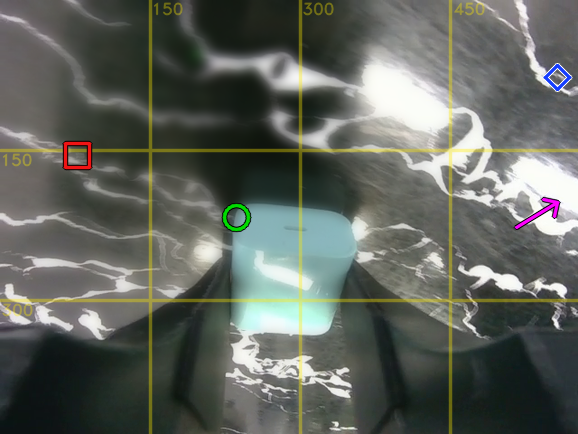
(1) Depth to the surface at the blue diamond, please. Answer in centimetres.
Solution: 11.2
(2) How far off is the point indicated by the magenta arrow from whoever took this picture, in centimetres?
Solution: 13.9
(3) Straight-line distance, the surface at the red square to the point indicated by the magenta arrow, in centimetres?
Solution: 18.1
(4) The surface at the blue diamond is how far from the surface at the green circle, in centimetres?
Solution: 11.4
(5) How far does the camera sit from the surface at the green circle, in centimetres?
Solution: 12.4
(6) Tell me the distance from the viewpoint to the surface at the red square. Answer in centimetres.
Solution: 12.3
